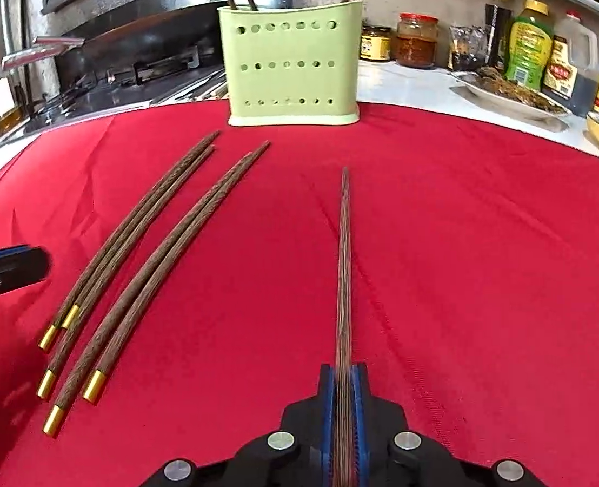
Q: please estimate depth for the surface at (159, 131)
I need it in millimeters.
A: ~366mm
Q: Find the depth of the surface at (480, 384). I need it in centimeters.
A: ~11.8cm
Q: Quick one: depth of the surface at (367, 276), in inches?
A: ~6.7in
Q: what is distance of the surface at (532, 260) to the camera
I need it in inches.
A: ~6.8in
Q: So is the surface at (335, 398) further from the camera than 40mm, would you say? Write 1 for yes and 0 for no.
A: 1
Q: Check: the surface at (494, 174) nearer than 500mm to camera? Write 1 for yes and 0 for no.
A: 1
